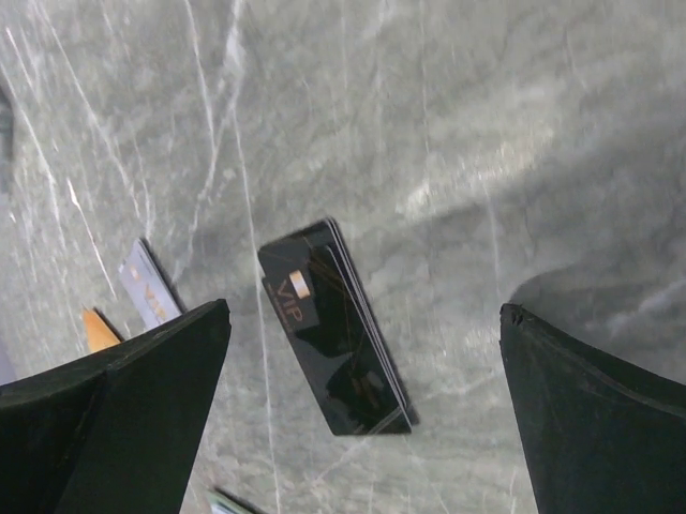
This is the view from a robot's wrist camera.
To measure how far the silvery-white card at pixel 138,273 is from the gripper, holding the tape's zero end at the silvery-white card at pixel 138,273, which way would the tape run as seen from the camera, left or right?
right
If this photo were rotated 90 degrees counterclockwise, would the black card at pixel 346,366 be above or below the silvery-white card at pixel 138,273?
above
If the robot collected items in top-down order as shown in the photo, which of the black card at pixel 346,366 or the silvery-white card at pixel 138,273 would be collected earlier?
the silvery-white card
